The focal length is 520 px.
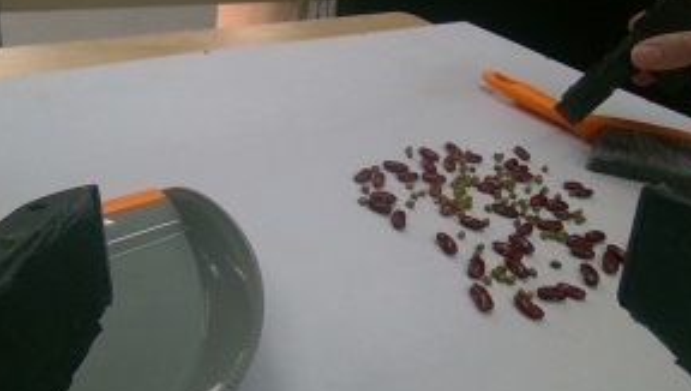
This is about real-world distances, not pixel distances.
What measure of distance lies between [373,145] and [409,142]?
0.099ft

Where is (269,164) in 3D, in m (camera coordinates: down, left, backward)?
(-0.020, 0.048, -0.324)

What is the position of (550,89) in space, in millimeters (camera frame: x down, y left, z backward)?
(-108, -209, -547)

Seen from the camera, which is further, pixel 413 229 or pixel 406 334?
pixel 413 229

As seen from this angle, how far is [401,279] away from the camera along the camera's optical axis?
262 millimetres

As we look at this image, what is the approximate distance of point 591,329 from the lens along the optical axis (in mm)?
261

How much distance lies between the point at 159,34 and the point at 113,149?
0.255 metres

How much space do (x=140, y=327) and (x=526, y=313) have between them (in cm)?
17.8

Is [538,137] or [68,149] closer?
[68,149]

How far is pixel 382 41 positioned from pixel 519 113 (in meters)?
0.177

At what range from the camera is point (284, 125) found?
36.9 cm

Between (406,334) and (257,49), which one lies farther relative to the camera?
(257,49)

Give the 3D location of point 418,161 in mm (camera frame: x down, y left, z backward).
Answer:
(-23, -50, -365)

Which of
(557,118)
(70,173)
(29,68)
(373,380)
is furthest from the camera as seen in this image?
(557,118)

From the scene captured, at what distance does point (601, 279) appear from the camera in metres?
0.297

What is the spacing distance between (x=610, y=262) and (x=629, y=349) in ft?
0.209

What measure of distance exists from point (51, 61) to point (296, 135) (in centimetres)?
22.5

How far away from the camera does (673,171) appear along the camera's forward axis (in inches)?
16.02

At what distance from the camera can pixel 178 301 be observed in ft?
0.707

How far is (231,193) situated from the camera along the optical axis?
0.952 feet

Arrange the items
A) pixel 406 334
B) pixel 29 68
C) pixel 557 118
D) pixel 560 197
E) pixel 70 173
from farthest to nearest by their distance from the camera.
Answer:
pixel 557 118, pixel 29 68, pixel 560 197, pixel 70 173, pixel 406 334

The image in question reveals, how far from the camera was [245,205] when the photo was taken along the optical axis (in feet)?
0.934

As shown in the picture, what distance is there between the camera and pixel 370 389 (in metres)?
0.204
